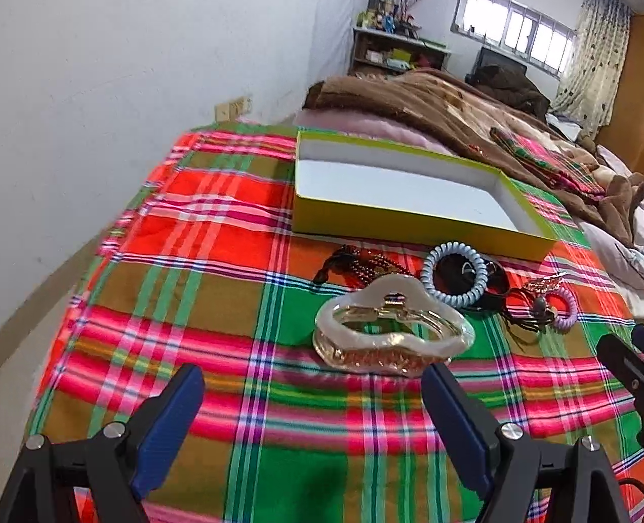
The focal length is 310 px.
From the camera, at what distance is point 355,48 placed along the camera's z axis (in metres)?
2.011

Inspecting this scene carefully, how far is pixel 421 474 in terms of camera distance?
129 mm

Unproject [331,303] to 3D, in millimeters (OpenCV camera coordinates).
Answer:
(5, 23, 169)

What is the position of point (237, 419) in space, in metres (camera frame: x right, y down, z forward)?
(-0.042, 0.079, 0.139)

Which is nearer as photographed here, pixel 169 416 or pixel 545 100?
pixel 169 416

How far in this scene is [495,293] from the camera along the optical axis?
232 millimetres

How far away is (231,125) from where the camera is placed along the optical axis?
40.4 centimetres

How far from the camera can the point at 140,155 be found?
33.17 inches

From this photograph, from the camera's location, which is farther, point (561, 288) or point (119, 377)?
point (561, 288)

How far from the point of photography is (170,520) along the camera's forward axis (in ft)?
0.304

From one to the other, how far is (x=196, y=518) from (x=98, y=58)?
0.948 meters

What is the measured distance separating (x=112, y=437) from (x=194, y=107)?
1174 mm

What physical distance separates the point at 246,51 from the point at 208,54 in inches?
9.54

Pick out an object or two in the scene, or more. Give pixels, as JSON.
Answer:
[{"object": "lilac spiral hair tie", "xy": [563, 310]}, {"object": "pale blue spiral hair tie", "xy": [454, 277]}, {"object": "black round band", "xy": [492, 282]}]

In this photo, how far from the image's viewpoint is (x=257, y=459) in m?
0.125

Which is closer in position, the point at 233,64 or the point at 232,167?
the point at 232,167

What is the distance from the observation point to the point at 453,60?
204.8 cm

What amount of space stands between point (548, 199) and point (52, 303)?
126.0 cm
